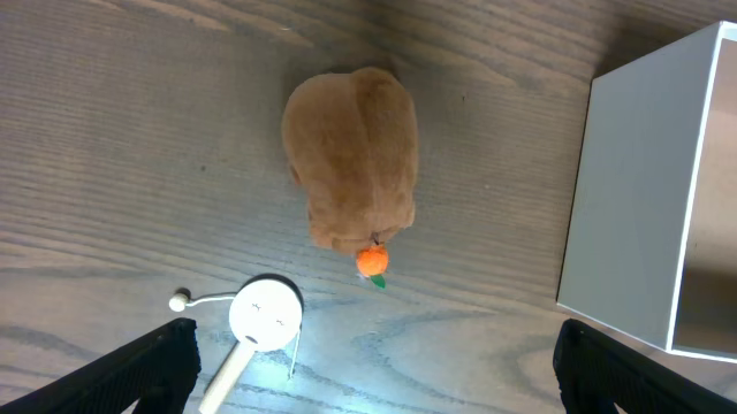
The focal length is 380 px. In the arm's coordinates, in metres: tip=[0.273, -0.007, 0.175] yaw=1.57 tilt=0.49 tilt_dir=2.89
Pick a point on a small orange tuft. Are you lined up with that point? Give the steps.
Small orange tuft: at (372, 258)
Spot straight below the gripper: (336, 256)
Gap right in the image: about 0.021 m
Gap up in the image: about 0.005 m
Image right, in the arm's axes = (cos(yaw), sin(yaw)) = (cos(1.57), sin(1.57)) = (0.001, 1.000)
Image up, in the arm's axes = (-sin(yaw), cos(yaw)) = (-1.000, 0.001)
Move = gap right * image right + gap up * image up = 0.021 * (0.001, 1.000) + 0.005 * (-1.000, 0.001) = (-0.005, 0.021) m
Goal = tip + move = (0.273, -0.007) + (-0.005, 0.021) = (0.268, 0.014) m
Distance to move = sqrt((-0.005)^2 + 0.021^2) = 0.022 m
Lined up (within 0.02 m)? 0.022 >= 0.02, so no
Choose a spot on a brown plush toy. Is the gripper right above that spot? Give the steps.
Brown plush toy: at (349, 122)
Spot straight below the gripper: (336, 256)
Gap right in the image: about 0.003 m
Gap up in the image: about 0.081 m
Image right, in the arm's axes = (cos(yaw), sin(yaw)) = (cos(1.57), sin(1.57)) = (0.001, 1.000)
Image up, in the arm's axes = (-sin(yaw), cos(yaw)) = (-1.000, 0.001)
Move = gap right * image right + gap up * image up = 0.003 * (0.001, 1.000) + 0.081 * (-1.000, 0.001) = (-0.081, 0.003) m
Goal = tip + move = (0.273, -0.007) + (-0.081, 0.003) = (0.192, -0.004) m
Distance to move = sqrt((-0.081)^2 + 0.003^2) = 0.081 m
Lined up (within 0.02 m)? 0.081 >= 0.02, so no
